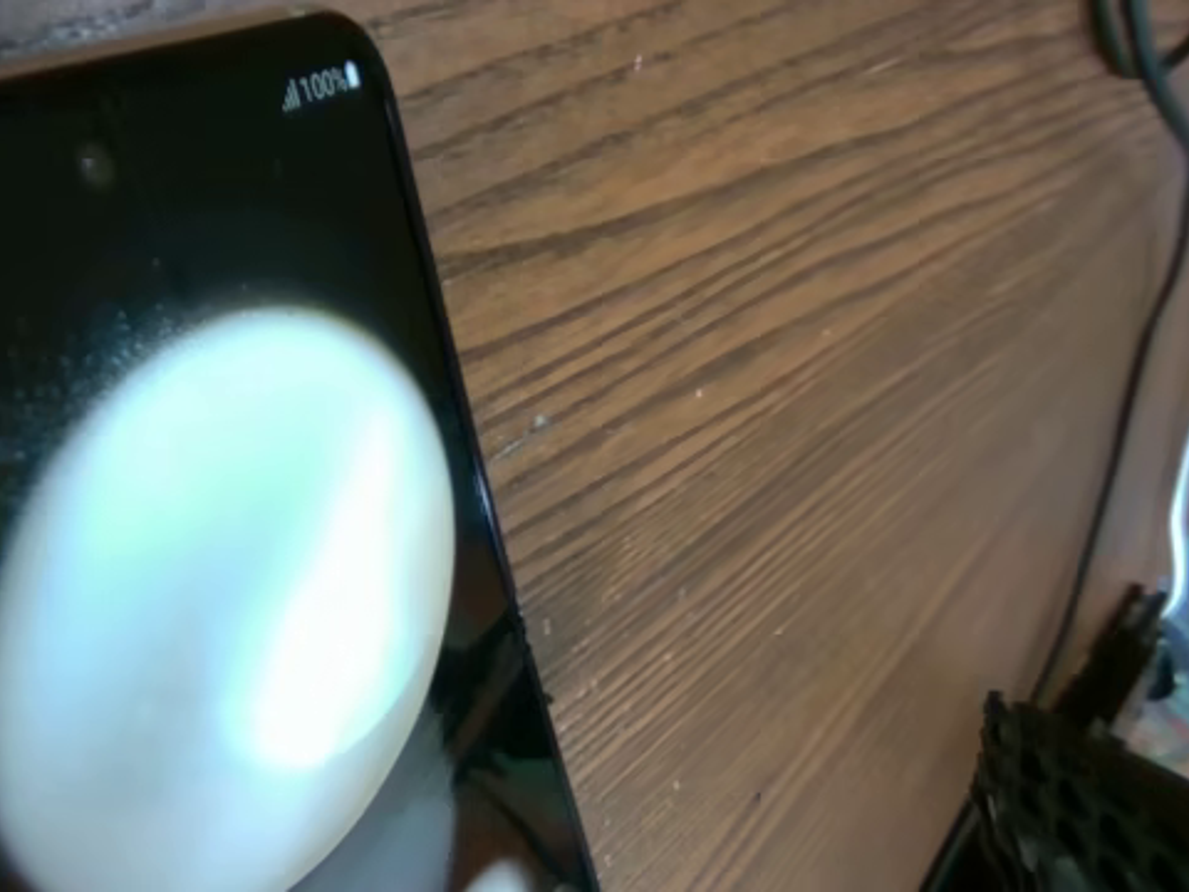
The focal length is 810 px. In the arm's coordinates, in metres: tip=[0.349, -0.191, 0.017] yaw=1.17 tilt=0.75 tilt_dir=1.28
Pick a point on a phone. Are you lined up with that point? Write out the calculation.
Phone: at (87, 201)
Spot straight below the gripper: (477, 639)
Gap right in the image: about -0.037 m
Gap up in the image: about 0.061 m
Image right, in the arm's axes = (cos(yaw), sin(yaw)) = (cos(1.17), sin(1.17)) = (0.390, 0.921)
Image up, in the arm's axes = (-sin(yaw), cos(yaw)) = (-0.921, 0.390)
Move = gap right * image right + gap up * image up = -0.037 * (0.390, 0.921) + 0.061 * (-0.921, 0.390) = (-0.071, -0.010) m
Target = tip + move = (0.349, -0.191) + (-0.071, -0.010) = (0.278, -0.201) m
Length of the move = sqrt((-0.071)^2 + (-0.010)^2) = 0.072 m
Lined up (within 0.02 m)? 0.072 >= 0.02, so no
